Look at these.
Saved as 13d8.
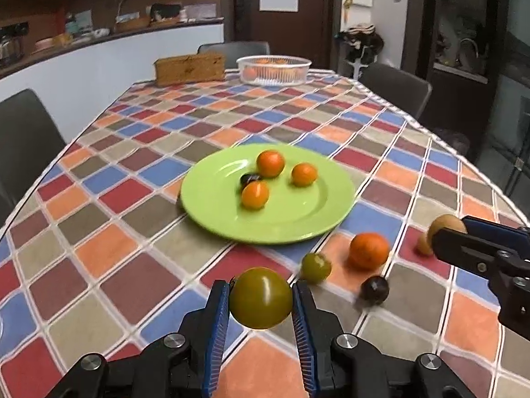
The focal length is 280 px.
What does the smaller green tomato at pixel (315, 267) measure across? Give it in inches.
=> My estimate is 1.2 inches.
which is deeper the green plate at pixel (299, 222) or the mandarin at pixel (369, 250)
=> The green plate is farther.
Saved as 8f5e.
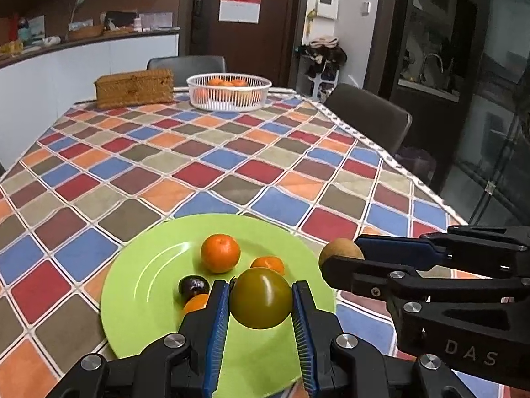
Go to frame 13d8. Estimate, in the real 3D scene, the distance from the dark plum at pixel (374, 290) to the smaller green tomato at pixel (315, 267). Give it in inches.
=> That's roughly 2.3 inches.
